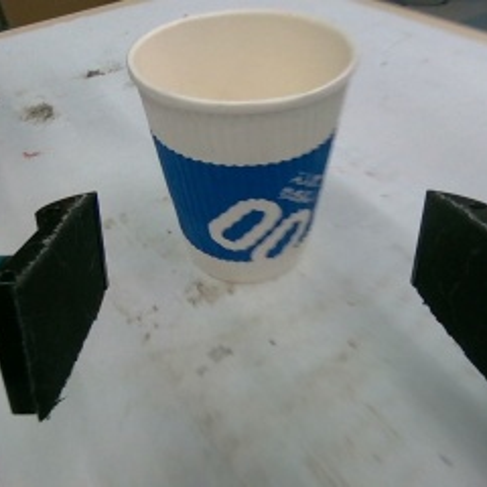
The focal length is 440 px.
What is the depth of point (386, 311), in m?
0.181
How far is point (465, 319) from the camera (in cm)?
9.0
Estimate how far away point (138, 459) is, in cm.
14.4
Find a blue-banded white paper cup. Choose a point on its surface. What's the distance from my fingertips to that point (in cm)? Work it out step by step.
Where the fingertips would meet: pixel (260, 268), depth ≈ 11.2 cm
Blue-banded white paper cup: pixel (242, 72), depth ≈ 18.4 cm
Ahead = object depth − fingertip depth = 18.4 − 11.2 = 7.2 cm
Right of the fingertips ≈ -0.2 cm
Down from the fingertips ≈ -7.8 cm
Total distance = √(ahead² + right² + down²) = √(7.2² + (-0.2)² + (-7.8)²) = 10.6 cm
